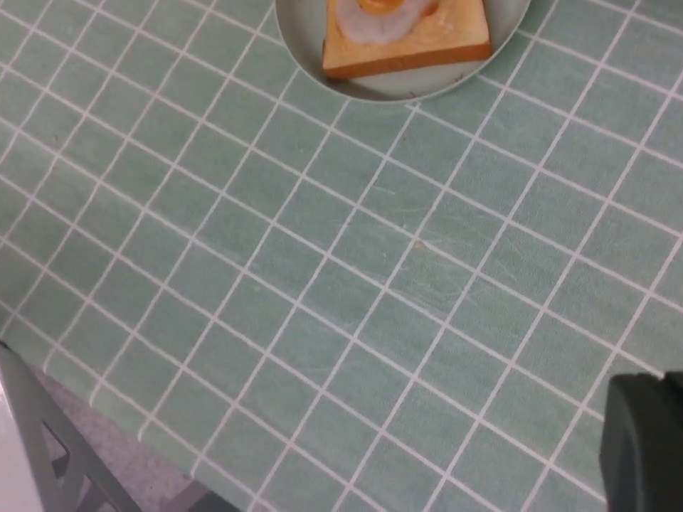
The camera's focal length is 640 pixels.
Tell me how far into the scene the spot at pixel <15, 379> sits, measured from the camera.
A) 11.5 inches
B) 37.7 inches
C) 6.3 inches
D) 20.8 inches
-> D) 20.8 inches
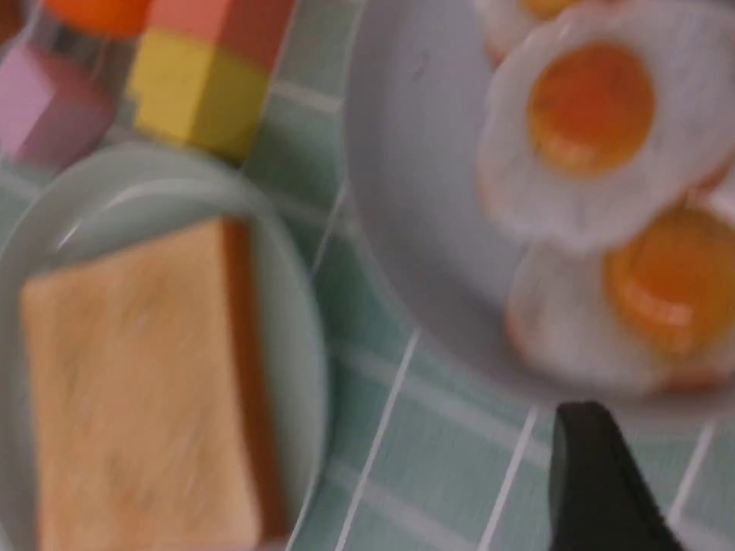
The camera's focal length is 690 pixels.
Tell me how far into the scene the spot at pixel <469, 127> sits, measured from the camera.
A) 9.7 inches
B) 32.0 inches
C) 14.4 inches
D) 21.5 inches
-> A) 9.7 inches
